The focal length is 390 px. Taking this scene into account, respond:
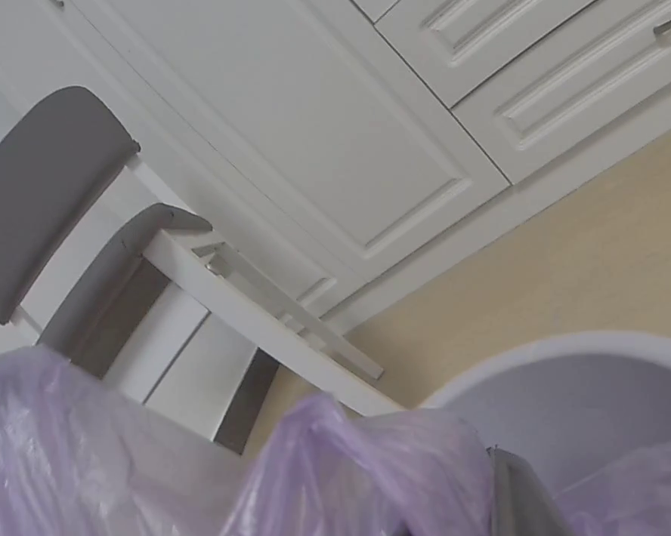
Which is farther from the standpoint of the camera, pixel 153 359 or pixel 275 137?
pixel 275 137

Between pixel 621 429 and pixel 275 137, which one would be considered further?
pixel 275 137

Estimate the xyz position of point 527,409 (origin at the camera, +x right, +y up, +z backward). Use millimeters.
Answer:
(92, -73, -174)

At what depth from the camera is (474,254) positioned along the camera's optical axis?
77.6 centimetres

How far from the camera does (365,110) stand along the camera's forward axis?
0.653 metres

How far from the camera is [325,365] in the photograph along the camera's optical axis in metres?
0.358

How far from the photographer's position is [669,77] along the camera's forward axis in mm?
420

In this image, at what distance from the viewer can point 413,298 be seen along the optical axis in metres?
0.866

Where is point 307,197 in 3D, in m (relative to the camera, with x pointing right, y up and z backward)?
(-0.058, 0.140, -0.807)

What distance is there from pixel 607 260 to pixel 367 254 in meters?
0.504

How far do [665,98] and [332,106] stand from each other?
57.3 centimetres

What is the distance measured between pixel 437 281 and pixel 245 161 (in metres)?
0.469

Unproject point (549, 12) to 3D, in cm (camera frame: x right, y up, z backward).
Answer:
(28.3, 37.9, -44.3)

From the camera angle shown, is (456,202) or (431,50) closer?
(431,50)

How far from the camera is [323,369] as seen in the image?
0.358 meters

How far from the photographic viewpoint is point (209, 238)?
1.967 feet

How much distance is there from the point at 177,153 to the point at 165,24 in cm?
26.3

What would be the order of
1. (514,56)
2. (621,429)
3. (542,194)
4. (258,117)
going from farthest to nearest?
1. (258,117)
2. (542,194)
3. (514,56)
4. (621,429)

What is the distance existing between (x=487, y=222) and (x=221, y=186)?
566 mm

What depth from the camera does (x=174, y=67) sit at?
0.719 metres

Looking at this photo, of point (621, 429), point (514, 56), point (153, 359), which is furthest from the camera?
point (514, 56)

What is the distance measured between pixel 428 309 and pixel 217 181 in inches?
20.50

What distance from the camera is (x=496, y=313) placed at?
0.586m
